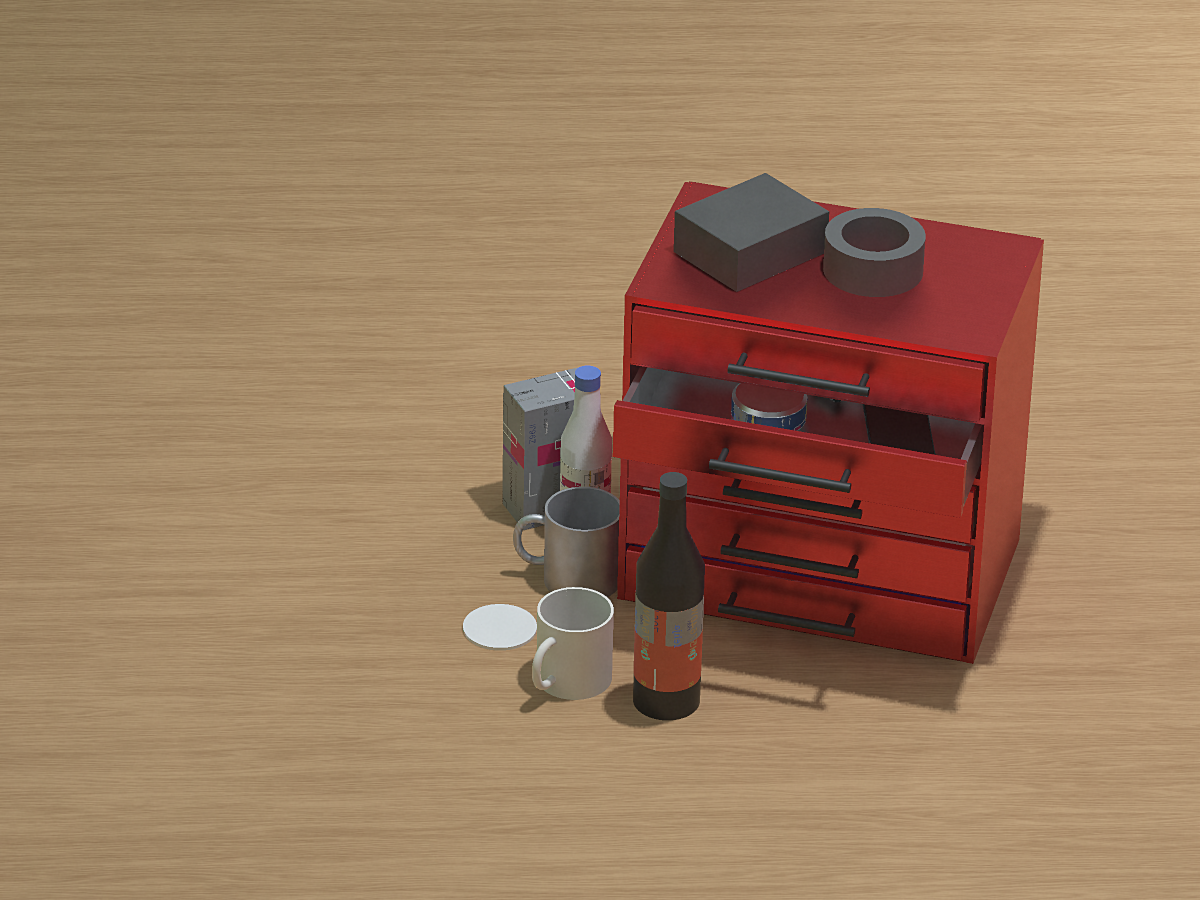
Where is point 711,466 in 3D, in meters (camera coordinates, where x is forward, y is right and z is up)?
(5.241, 0.123, -0.018)

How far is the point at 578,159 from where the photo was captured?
20.843ft

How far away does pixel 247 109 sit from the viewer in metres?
6.45

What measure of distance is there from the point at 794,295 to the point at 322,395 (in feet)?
2.64

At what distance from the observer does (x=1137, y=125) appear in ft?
21.18

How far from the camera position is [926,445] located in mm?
5329

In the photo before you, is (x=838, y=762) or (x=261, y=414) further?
(x=261, y=414)

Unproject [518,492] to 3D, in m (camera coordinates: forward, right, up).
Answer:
(5.623, -0.096, -0.050)

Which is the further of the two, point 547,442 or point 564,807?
point 547,442

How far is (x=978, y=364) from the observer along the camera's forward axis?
5209 mm

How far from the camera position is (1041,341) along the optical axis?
6.00 m

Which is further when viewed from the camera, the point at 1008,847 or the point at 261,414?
the point at 261,414

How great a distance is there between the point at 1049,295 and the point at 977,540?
0.82 m

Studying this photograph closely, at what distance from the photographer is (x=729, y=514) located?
17.723ft

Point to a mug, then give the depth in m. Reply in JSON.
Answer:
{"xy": [574, 643], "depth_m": 5.321}

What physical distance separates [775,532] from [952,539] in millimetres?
206

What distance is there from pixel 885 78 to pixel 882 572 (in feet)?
4.37

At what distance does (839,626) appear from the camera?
5.41m
